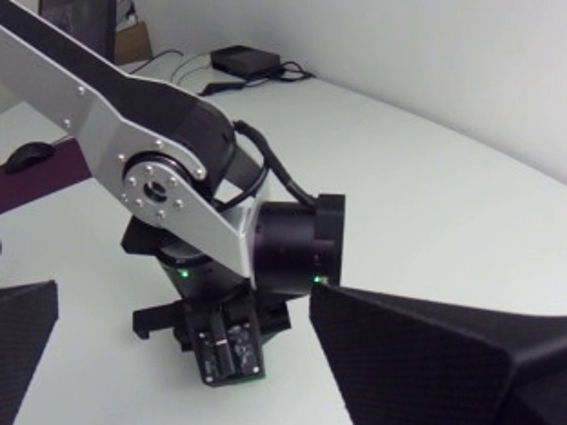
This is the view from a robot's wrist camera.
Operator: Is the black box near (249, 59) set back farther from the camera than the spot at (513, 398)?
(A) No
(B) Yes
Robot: B
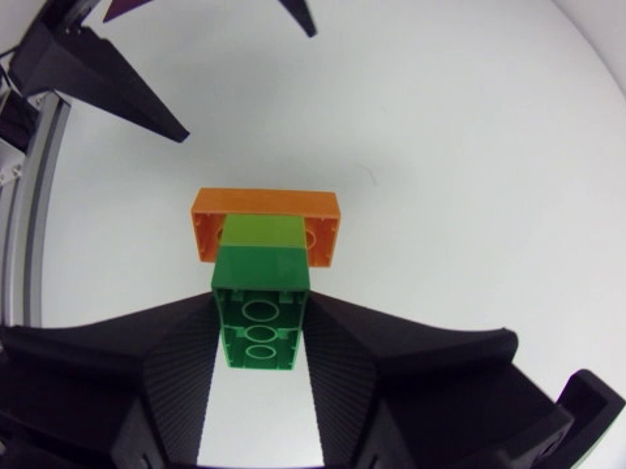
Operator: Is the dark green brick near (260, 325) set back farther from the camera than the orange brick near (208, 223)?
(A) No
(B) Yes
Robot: A
